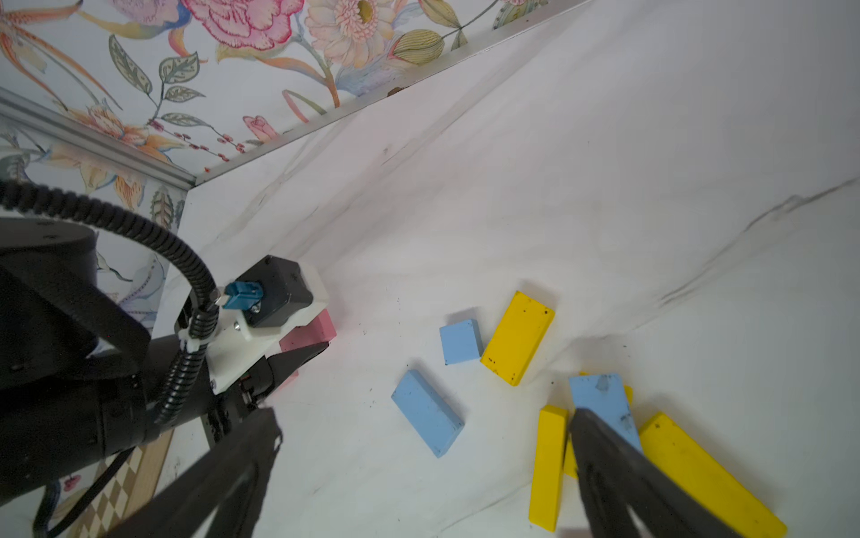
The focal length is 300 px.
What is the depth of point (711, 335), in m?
0.187
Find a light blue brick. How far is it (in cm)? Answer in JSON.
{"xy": [598, 395], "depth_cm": 18.2}
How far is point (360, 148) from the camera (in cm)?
39.5
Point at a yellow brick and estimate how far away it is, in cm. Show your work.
Position in the image: (526, 320)
Opposite edges: (497, 374), (537, 301)
Apparent size = √((537 - 497)² + (374 - 301)²) = 83 px
Actual size ≈ 6.0 cm
Depth = focal length · actual size / apparent size = 300 · 6.0 / 83 = 21.7 cm
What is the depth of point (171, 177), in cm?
62.4
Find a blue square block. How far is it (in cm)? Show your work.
Position in the image: (461, 337)
Opposite edges: (442, 345), (480, 337)
Apparent size = √((480 - 442)² + (345 - 337)²) = 39 px
Actual size ≈ 3.3 cm
Depth = focal length · actual size / apparent size = 300 · 3.3 / 39 = 25.4 cm
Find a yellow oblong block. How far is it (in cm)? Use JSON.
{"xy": [670, 447], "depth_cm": 17.2}
